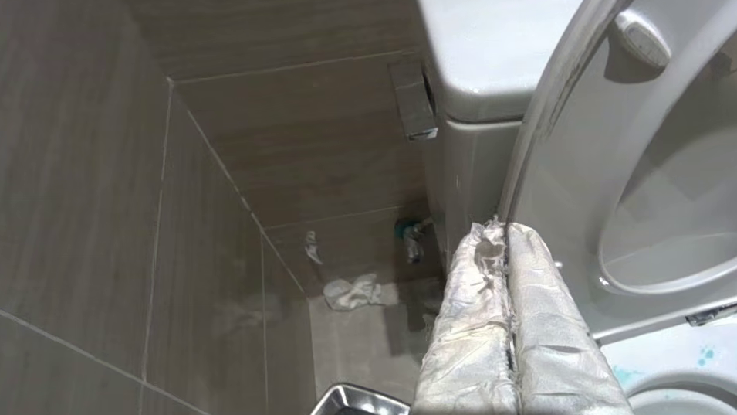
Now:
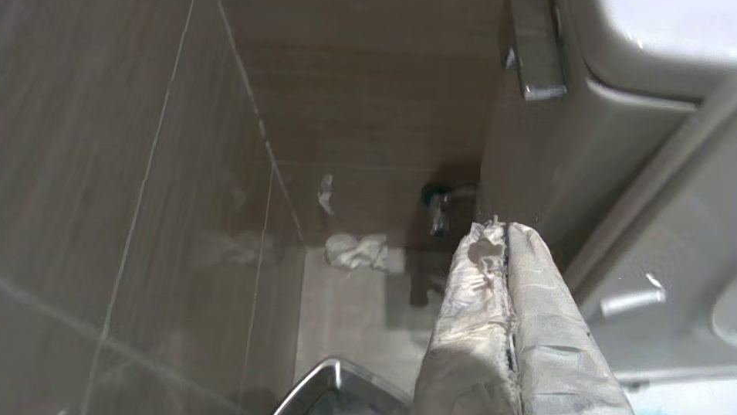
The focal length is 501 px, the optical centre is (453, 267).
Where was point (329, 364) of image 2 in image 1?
[336, 388]
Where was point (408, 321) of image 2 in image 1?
[410, 346]
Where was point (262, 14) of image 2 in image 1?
[224, 113]
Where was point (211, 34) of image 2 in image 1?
[186, 139]
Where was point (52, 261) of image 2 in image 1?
[97, 329]
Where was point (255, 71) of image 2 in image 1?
[229, 158]
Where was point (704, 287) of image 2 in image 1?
[590, 251]
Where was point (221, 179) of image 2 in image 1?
[217, 252]
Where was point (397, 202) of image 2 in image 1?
[377, 241]
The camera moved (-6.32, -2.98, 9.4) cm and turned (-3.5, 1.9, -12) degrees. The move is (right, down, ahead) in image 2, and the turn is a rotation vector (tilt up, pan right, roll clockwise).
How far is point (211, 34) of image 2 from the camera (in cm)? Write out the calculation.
Match in image 1: (186, 139)
Lens distortion: small
Without the rotation = (186, 139) rotated by (3.5, -1.9, 12) degrees = (196, 46)
Shift in x = 196 − 211 = -15 px
Pixels from centre = 196 − 453 = -257 px
Depth = (focal length × move right − pixels from centre × move ahead) ÷ shift = (501 × (-6.32) − (-257) × 9.4) ÷ (-15) = (-3166.32 − (-2415.8)) ÷ (-15) = -750.52 ÷ (-15) = 50.0 cm
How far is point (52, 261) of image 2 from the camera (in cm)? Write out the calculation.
Match in image 1: (97, 329)
Lens distortion: too large to triangulate
Estimated depth ≈ 25.6 cm
